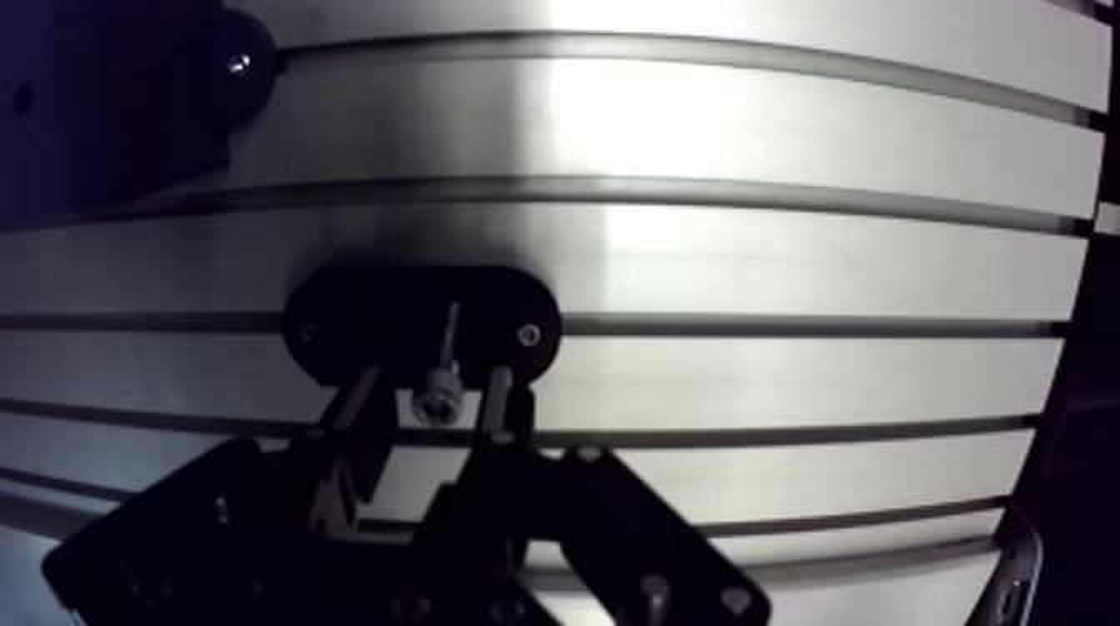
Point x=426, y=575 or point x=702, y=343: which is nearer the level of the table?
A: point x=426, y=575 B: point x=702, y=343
B

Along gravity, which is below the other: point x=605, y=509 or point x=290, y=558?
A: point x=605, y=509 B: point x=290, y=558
A

